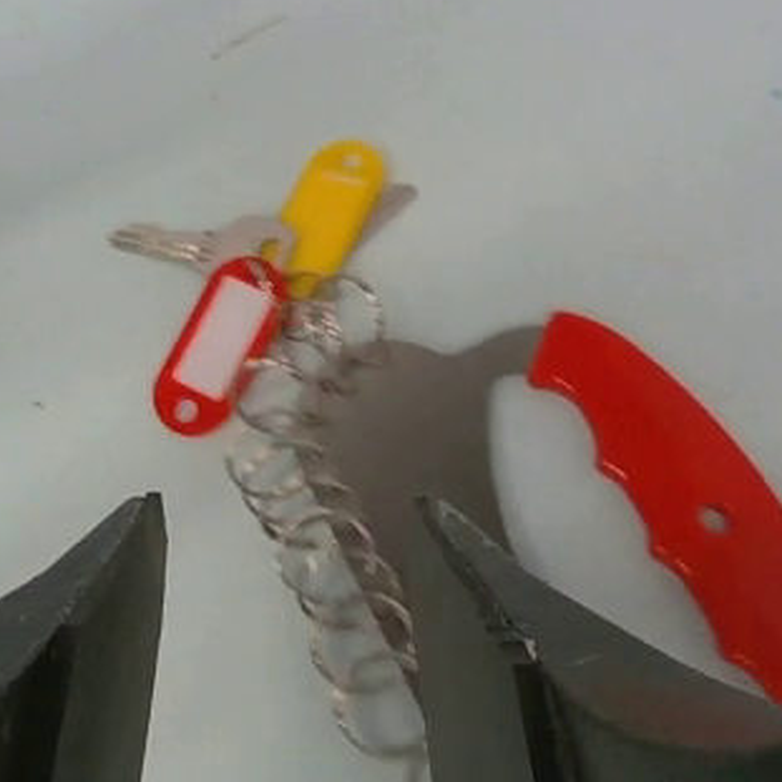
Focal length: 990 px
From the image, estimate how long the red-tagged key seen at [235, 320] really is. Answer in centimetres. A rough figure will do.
Approximately 5 centimetres.

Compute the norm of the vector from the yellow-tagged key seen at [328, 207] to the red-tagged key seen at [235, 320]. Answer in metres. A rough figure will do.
Approximately 0.04 metres.

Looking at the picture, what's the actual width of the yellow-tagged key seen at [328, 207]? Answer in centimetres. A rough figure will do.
Approximately 2 centimetres.

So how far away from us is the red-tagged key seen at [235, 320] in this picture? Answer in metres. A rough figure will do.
Approximately 0.25 metres.

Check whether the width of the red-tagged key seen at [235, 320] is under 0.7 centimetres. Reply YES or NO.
NO.

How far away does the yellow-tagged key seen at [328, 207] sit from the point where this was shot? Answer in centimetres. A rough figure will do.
Approximately 26 centimetres.

